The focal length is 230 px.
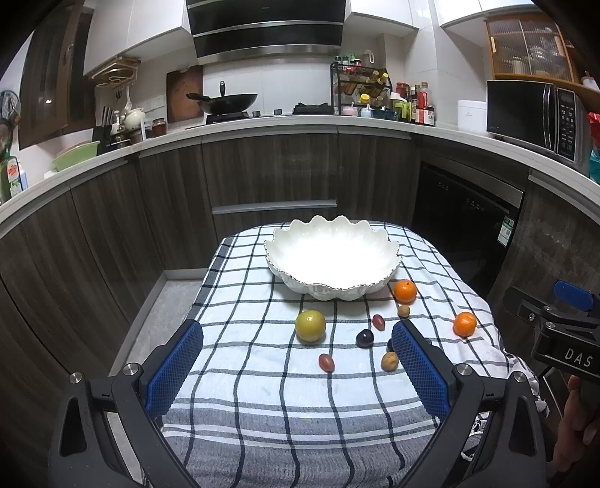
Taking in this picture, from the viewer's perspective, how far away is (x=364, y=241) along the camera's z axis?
0.543 meters

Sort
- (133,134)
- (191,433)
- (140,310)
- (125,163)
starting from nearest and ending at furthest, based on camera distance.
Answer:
1. (191,433)
2. (125,163)
3. (140,310)
4. (133,134)

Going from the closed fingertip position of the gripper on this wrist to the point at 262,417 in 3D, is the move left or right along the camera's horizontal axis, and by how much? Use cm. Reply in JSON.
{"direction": "left", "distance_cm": 4.4}

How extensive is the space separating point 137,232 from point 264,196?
0.653 meters

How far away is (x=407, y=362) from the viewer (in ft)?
0.292

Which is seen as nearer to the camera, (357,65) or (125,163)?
(125,163)

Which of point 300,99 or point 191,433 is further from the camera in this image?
point 300,99

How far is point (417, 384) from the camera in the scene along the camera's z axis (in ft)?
0.248

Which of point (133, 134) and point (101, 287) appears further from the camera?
point (133, 134)

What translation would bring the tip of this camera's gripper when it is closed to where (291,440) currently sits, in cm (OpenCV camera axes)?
(-0.6, 18.5, 7.9)

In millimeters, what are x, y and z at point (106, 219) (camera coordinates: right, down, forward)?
(-775, -149, 691)

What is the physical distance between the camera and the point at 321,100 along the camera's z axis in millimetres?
1227

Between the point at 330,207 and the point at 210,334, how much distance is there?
0.840 meters

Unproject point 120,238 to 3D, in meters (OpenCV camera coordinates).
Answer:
(-0.773, -0.077, 0.792)

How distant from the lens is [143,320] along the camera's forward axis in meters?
0.924

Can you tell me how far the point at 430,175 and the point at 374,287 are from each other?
75.5 centimetres

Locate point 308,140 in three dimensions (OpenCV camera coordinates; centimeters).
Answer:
(4.4, -48.3, 88.0)

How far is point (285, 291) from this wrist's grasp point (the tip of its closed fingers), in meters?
0.320

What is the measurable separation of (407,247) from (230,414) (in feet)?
1.798

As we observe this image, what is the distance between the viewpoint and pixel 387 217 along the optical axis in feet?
3.573

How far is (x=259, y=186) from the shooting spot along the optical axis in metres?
0.979

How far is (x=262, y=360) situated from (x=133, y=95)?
1.847 m

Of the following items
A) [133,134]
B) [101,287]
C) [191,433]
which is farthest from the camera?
[133,134]

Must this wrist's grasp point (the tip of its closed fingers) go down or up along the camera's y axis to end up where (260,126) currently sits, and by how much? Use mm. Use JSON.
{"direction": "up", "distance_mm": 553}

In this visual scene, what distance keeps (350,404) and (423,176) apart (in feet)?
3.253

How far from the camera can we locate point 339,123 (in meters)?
0.824

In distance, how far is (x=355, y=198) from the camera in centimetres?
103.2
